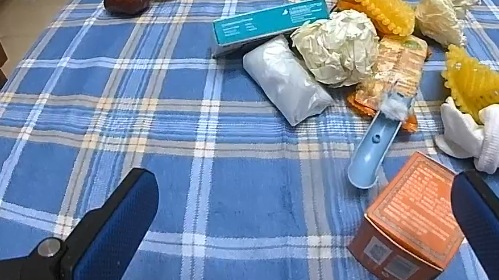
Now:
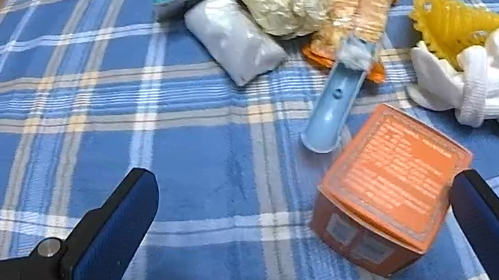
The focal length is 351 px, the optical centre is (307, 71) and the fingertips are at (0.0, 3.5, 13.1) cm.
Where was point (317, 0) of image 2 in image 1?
[365, 57]
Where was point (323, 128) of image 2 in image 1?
[362, 167]
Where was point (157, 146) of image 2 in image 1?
[216, 173]
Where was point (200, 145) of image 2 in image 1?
[256, 175]
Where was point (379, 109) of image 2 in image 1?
[414, 156]
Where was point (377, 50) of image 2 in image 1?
[412, 103]
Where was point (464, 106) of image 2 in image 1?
[481, 156]
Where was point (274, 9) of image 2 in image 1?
[328, 62]
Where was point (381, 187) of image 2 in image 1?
[413, 217]
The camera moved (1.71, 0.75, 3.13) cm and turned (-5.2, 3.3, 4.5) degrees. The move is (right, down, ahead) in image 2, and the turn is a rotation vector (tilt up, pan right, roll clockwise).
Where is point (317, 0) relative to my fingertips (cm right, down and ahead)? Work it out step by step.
Same point in image 1: (365, 57)
Lens distortion: small
Corrected for the turn = (365, 57) rotated by (5.2, -3.3, -4.5) degrees = (342, 21)
Disparity in x = 342 - 317 = 25 px
Pixels from centre = 342 - 307 = 35 px
Depth = (focal length * move right - pixels from centre * move ahead) / disparity = (351 * 1.71 - 35 * 3.13) / 25 = (600.21 - 109.55) / 25 = 490.66 / 25 = 19.6 cm
Right of the camera = (x - centre x) * depth / focal length = (317 - 307) * 19.6 / 351 = 0.6 cm
Down from the camera = (y - centre y) * depth / focal length = (0 - 71) * 19.6 / 351 = -4.0 cm
Offset = (right, down, depth) - fingertips = (0.6, -4.0, 19.6) - (0.0, 3.5, 13.1) = (0.6, -7.5, 6.5) cm
If I closed now, would that point be between the fingertips? no
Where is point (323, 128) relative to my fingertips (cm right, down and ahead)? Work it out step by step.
Same point in image 1: (362, 167)
Lens distortion: too large to triangulate
Estimated depth ≈ 17.0 cm
Right of the camera = (x - centre x) * depth / focal length = (323 - 307) * 17.0 / 351 = 0.8 cm
Down from the camera = (y - centre y) * depth / focal length = (128 - 71) * 17.0 / 351 = 2.8 cm
Offset = (right, down, depth) - fingertips = (0.8, 2.8, 17.0) - (0.0, 3.5, 13.1) = (0.8, -0.7, 3.9) cm
If I closed now, would that point be between the fingertips? no
